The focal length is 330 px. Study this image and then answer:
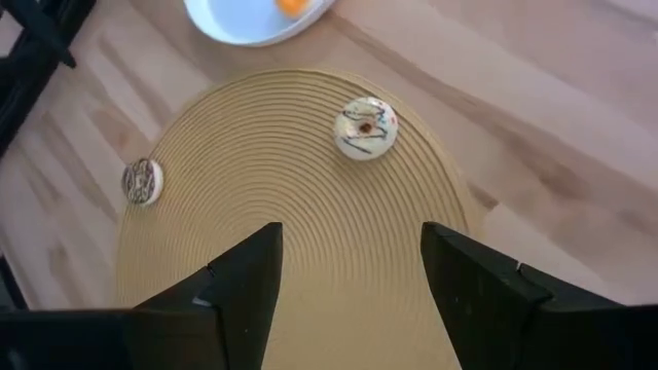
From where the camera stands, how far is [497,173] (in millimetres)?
232

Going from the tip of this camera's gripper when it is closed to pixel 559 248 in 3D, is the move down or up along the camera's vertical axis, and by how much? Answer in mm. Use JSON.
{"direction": "down", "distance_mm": 23}

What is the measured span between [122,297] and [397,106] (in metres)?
0.341

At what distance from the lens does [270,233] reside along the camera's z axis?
9.5 cm

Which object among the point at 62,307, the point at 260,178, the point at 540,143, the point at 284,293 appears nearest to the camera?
the point at 540,143

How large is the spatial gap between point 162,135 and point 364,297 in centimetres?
26.8

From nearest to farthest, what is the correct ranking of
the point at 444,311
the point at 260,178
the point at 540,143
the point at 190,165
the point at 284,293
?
1. the point at 444,311
2. the point at 540,143
3. the point at 284,293
4. the point at 260,178
5. the point at 190,165

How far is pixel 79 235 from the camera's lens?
394mm

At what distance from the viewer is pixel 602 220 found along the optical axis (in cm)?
20.6

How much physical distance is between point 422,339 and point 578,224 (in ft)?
0.420

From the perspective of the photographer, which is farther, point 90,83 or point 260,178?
point 90,83

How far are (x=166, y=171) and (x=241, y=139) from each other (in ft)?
0.322

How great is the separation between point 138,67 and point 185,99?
9.2 cm

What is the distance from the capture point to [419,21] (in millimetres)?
266

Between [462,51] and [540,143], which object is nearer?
[540,143]

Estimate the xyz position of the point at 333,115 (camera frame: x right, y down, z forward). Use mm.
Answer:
(6, -57, 284)

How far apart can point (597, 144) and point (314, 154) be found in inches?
7.83

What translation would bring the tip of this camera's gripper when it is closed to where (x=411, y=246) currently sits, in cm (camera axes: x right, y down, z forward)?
(5.2, 2.8, 13.8)

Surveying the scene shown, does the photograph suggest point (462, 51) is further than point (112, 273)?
No

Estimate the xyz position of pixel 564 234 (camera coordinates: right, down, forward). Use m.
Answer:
(0.153, 0.033, 0.213)

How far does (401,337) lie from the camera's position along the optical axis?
9.53 inches

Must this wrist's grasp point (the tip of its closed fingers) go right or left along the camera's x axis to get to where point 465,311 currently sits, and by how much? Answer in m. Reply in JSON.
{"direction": "right", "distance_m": 0.023}

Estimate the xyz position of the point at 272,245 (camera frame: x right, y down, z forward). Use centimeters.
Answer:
(-1.4, 1.6, 8.9)

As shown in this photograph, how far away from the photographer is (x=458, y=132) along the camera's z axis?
0.246 meters

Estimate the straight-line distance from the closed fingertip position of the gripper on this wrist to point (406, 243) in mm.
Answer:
150

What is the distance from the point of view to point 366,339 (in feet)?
0.824

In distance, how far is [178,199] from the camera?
33.9 cm
